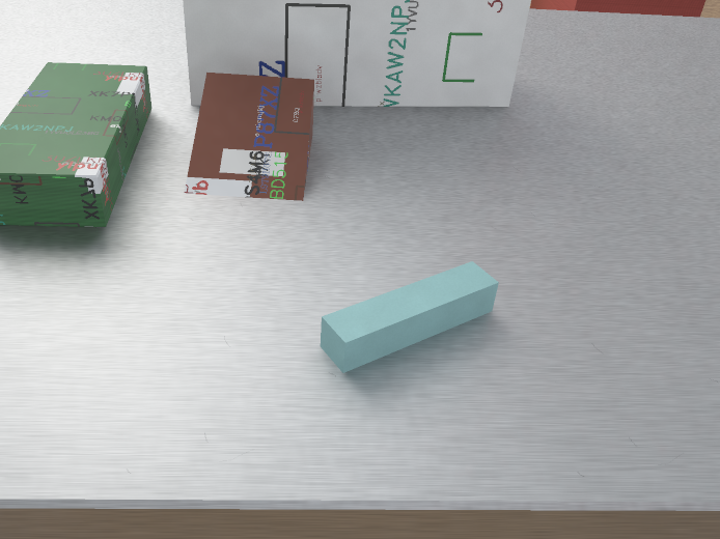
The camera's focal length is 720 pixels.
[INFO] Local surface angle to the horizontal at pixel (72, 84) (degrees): 0
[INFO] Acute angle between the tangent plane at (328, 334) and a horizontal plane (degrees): 89
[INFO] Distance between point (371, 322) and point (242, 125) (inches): 6.7
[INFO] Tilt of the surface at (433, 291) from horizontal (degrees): 0
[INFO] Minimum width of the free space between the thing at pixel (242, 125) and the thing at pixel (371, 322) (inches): 3.9
